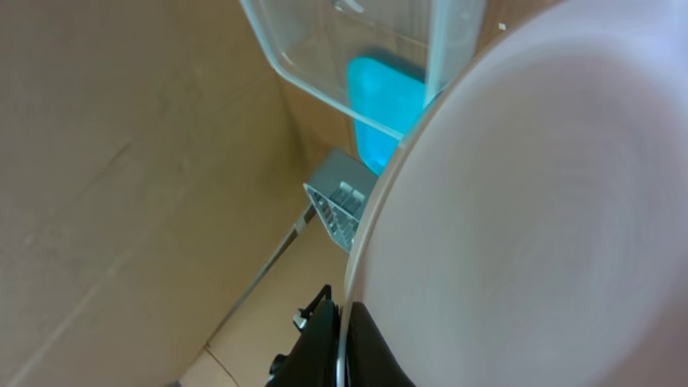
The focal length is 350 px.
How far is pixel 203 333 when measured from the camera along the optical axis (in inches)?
41.06

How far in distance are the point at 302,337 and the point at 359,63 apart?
405 millimetres

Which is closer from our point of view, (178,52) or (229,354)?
(178,52)

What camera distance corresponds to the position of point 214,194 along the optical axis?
693mm

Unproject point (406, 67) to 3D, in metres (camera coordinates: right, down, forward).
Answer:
(0.073, -0.139, 0.387)

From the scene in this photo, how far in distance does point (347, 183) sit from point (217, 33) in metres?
0.36

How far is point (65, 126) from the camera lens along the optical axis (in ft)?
1.27

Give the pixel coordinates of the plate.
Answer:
[538,204]

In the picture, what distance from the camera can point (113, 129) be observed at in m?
0.44

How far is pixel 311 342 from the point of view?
0.226 ft

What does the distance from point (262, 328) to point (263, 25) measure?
108.2 cm

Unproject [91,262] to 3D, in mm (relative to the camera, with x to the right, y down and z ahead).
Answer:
(-375, 107, 520)

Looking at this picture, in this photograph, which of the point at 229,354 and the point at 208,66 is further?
the point at 229,354

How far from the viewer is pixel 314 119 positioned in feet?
2.32

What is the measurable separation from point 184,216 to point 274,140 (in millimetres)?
252

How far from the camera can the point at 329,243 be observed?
4.241 feet

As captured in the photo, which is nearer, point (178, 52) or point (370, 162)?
point (178, 52)

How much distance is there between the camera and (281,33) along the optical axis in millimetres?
338
